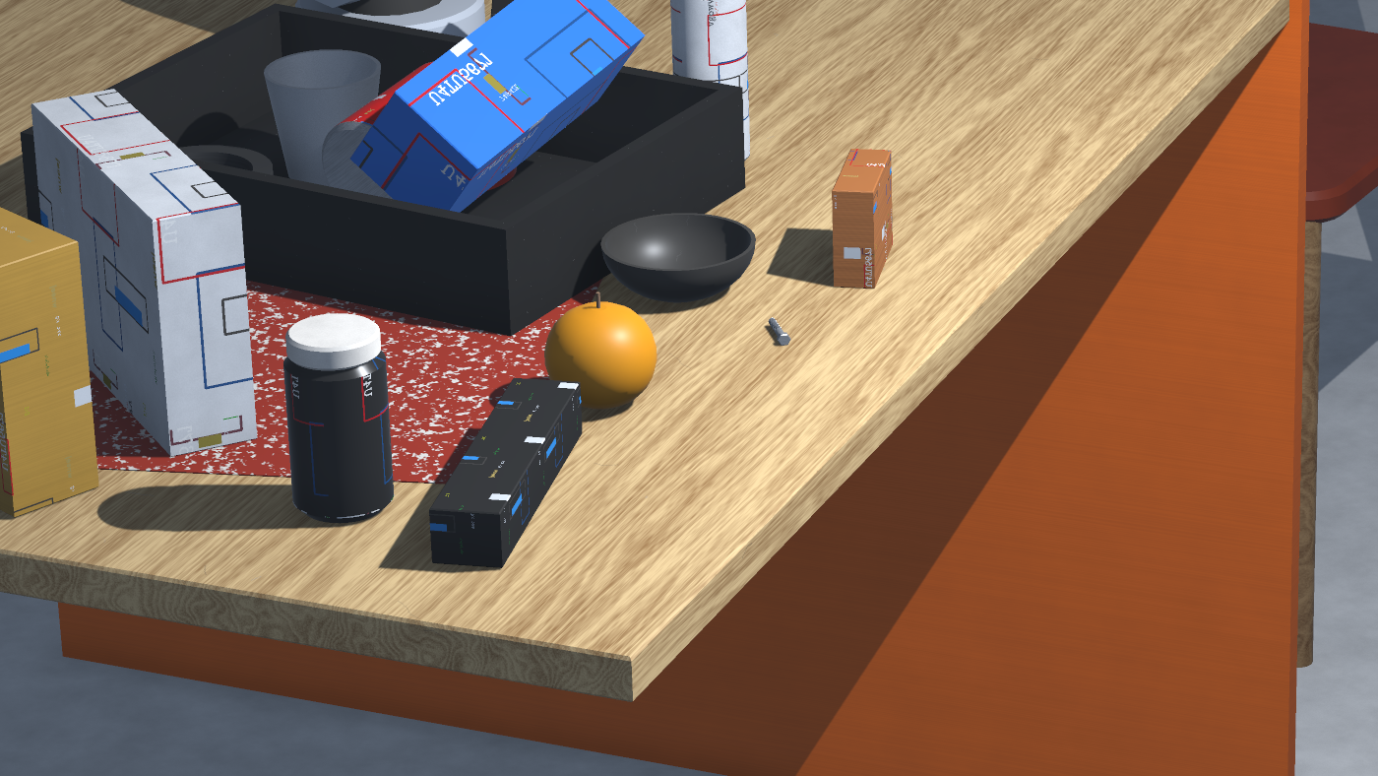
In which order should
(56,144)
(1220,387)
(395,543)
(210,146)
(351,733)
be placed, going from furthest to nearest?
(351,733) > (1220,387) > (210,146) > (56,144) > (395,543)

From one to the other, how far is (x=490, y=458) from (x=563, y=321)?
164 mm

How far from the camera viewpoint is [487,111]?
3338 millimetres

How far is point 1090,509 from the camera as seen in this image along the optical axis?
13.517 ft

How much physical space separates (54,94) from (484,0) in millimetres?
365

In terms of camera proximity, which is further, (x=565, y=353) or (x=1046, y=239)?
(x=1046, y=239)

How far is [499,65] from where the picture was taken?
3.37 meters

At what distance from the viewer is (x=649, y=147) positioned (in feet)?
11.12

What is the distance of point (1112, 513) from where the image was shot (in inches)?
161.92

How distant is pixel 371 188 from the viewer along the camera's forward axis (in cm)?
341.3

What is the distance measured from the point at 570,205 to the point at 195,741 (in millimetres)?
1281

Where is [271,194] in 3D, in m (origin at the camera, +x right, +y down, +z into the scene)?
(-0.279, -0.129, 3.345)

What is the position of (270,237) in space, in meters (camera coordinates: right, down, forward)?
(-0.281, -0.101, 3.359)

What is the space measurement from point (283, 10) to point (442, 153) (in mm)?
395

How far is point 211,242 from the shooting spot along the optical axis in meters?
3.08

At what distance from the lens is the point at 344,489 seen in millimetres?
3008

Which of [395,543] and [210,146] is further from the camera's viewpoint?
[210,146]

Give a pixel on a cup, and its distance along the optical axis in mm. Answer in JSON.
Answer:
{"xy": [317, 102], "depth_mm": 3495}
